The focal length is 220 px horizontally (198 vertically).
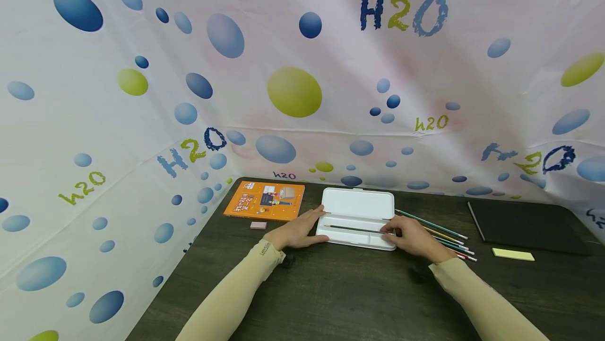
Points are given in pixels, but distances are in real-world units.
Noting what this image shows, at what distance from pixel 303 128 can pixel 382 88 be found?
0.669ft

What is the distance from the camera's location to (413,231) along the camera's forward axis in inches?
19.32

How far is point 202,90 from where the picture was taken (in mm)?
540

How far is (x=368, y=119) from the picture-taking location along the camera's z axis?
49.1cm

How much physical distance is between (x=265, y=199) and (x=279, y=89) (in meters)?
0.37

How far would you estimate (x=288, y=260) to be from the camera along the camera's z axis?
0.53m

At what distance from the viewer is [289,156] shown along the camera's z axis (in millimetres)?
670

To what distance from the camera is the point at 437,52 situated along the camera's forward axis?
0.38 m

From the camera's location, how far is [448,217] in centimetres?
61.7

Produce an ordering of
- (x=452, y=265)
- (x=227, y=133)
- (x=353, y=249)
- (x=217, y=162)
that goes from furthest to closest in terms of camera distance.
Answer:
(x=217, y=162) > (x=227, y=133) > (x=353, y=249) > (x=452, y=265)

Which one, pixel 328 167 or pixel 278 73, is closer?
pixel 278 73

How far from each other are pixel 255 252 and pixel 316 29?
478mm

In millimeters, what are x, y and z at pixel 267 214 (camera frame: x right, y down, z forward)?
(-108, 144, 656)

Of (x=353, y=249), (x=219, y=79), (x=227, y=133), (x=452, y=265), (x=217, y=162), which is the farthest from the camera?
(x=217, y=162)

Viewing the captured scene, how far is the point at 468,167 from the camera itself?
0.57m

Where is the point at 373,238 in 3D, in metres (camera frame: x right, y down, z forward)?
(0.179, 0.192, 0.565)

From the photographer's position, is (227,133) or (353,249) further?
(227,133)

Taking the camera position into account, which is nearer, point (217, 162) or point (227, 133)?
point (227, 133)

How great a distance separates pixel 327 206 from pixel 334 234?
0.309ft

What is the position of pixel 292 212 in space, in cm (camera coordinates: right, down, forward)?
(-3.2, 13.9, 65.8)

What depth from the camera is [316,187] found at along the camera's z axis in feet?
2.51

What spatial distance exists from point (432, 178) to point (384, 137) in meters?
0.22

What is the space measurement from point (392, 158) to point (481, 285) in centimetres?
33.0
